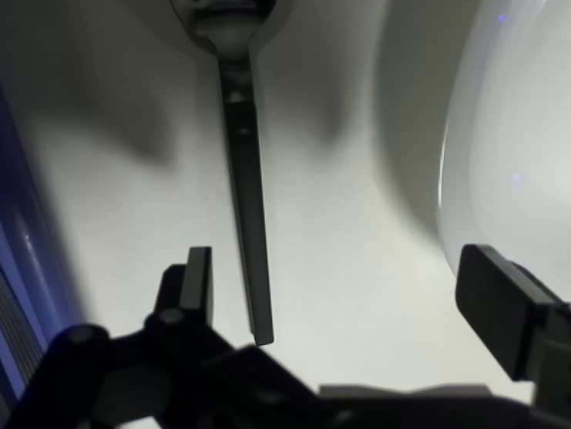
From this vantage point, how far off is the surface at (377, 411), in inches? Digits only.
3.5
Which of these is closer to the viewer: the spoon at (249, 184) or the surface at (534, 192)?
spoon at (249, 184)
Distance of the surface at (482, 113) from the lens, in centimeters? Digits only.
22.9
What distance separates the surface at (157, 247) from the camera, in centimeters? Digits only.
22.0
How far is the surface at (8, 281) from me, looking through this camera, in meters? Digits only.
0.202
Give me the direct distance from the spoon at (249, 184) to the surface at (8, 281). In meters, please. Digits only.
0.104
